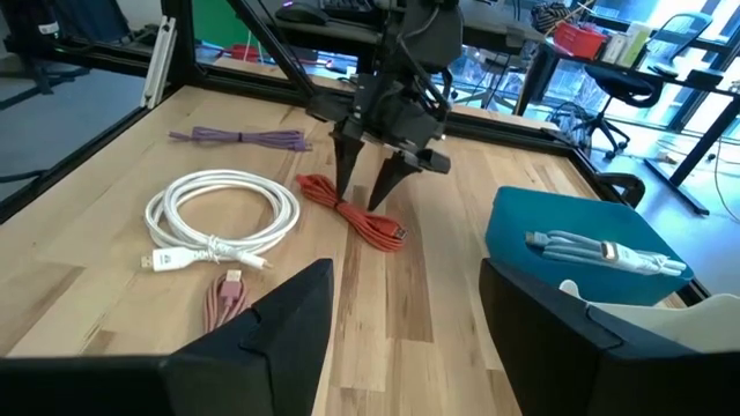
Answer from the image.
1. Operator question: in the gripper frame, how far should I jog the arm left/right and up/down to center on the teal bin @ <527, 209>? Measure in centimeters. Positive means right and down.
[+17.0, +10.4]
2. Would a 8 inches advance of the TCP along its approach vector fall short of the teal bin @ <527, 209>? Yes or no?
Yes
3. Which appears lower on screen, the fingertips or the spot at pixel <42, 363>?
The spot at pixel <42, 363>
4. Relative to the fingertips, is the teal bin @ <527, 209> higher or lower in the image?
Higher
